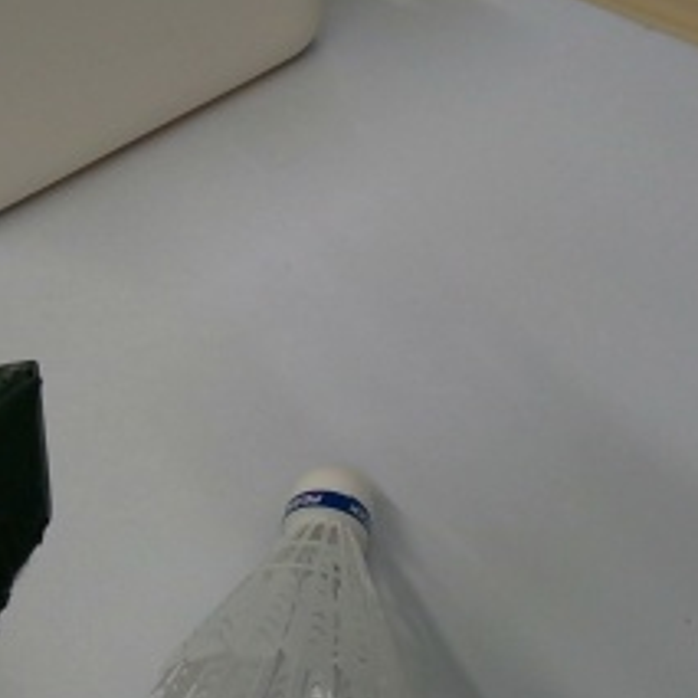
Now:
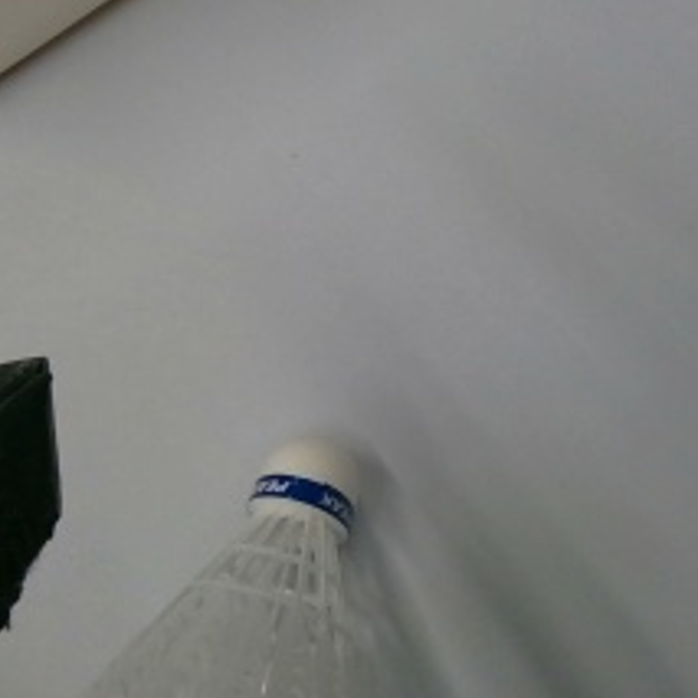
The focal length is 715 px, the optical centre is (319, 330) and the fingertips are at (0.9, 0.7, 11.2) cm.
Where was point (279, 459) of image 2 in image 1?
[308, 480]
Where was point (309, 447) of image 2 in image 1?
[333, 470]
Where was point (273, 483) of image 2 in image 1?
[307, 498]
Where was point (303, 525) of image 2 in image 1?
[337, 529]
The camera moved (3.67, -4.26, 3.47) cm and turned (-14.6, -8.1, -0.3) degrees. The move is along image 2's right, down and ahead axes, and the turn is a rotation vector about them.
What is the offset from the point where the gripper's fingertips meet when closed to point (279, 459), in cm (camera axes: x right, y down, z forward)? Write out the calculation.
Same point in image 1: (308, 480)
Lens distortion: small
Without the rotation = (308, 480) rotated by (14.6, 8.1, 0.3) degrees = (409, 296)
Disparity in y = 296 - 459 = -163 px
Pixels from centre = 296 - 330 = -34 px
Depth = (focal length * move down - pixels from centre * move ahead) / disparity = (715 * (-4.26) - (-34) * 3.47) / (-163) = (-3045.9 - (-117.98)) / (-163) = -2927.92 / (-163) = 18.0 cm
Right of the camera = (x - centre x) * depth / focal length = (279 - 319) * 18.0 / 715 = -1.0 cm
Down from the camera = (y - centre y) * depth / focal length = (459 - 330) * 18.0 / 715 = 3.2 cm
Offset = (right, down, depth) - fingertips = (-1.0, 3.2, 18.0) - (0.9, 0.7, 11.2) = (-1.9, 2.5, 6.8) cm
Between the fingers? no
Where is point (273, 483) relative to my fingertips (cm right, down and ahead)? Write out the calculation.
Same point in image 1: (307, 498)
Lens distortion: small
Without the rotation = (307, 498) rotated by (14.6, 8.1, 0.3) degrees = (408, 313)
Disparity in y = 313 - 483 = -170 px
Pixels from centre = 313 - 330 = -17 px
Depth = (focal length * move down - pixels from centre * move ahead) / disparity = (715 * (-4.26) - (-17) * 3.47) / (-170) = (-3045.9 - (-58.99)) / (-170) = -2986.91 / (-170) = 17.6 cm
Right of the camera = (x - centre x) * depth / focal length = (273 - 319) * 17.6 / 715 = -1.1 cm
Down from the camera = (y - centre y) * depth / focal length = (483 - 330) * 17.6 / 715 = 3.8 cm
Offset = (right, down, depth) - fingertips = (-1.1, 3.8, 17.6) - (0.9, 0.7, 11.2) = (-2.0, 3.1, 6.4) cm
Between the fingers? no
